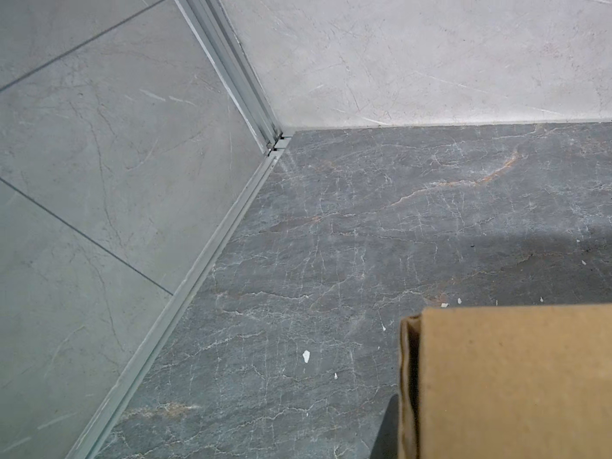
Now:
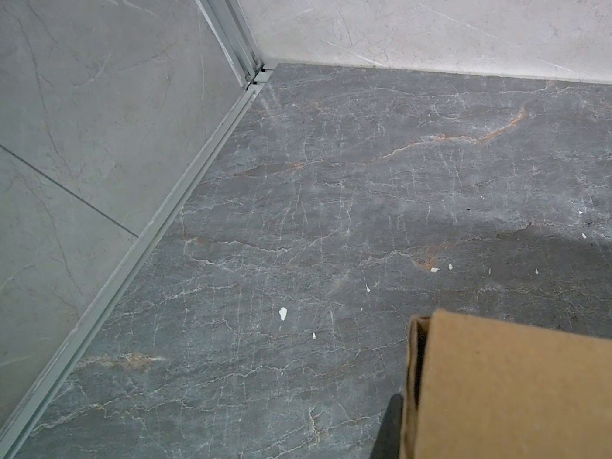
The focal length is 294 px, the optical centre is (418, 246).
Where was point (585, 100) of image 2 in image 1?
[572, 138]
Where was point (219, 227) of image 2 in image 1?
[247, 280]
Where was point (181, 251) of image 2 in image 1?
[214, 304]
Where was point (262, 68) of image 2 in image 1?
[281, 136]
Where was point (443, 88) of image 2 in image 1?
[441, 140]
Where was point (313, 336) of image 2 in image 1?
[334, 376]
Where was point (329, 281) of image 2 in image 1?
[348, 322]
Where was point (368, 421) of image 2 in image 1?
hidden
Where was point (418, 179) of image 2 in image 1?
[424, 223]
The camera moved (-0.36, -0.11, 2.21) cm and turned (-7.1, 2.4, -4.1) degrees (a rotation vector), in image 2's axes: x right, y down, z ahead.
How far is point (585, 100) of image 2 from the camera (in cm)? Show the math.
Same point in image 1: (572, 138)
Lens distortion: small, but non-square pixels can throw off triangulation
Estimated depth ~ 34.9 cm
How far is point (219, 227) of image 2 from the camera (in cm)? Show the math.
Same point in image 1: (247, 280)
Lens distortion: small
Without the rotation = (247, 280) rotated by (7.1, -2.4, 4.1) degrees = (230, 231)
Shift in x = 230 - 219 = 11 px
Pixels from centre = 230 - 418 = -188 px
Depth = (focal length * move right - pixels from centre * move ahead) / shift = (294 * (-0.36) - (-188) * 2.21) / 11 = (-105.84 - (-415.48)) / 11 = 309.64 / 11 = 28.1 cm
